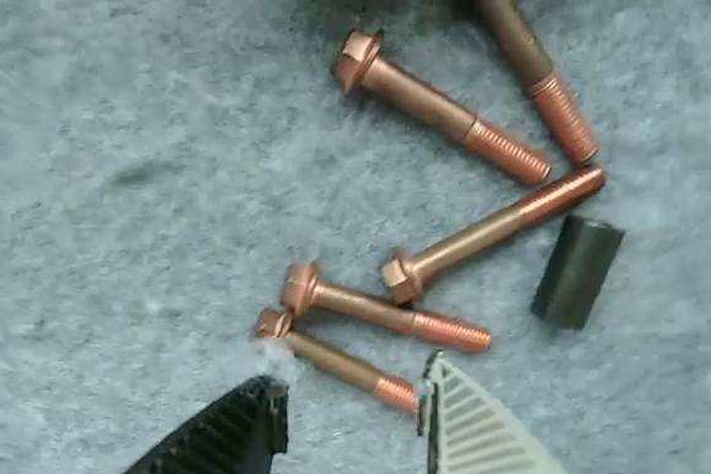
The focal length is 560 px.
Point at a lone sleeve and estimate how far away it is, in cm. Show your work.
Position in the image: (578, 269)
Opposite edges: (555, 325), (596, 221)
Span in pixels = sqrt((596 - 555)**2 + (325 - 221)**2) = 112 px
Physical span ~ 3.5 cm
Depth = focal length * physical span / span in pixels = 560 * 3.5 / 112 = 17.5 cm
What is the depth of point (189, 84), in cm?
17.8
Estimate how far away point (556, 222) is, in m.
0.185
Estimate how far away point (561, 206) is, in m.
0.178
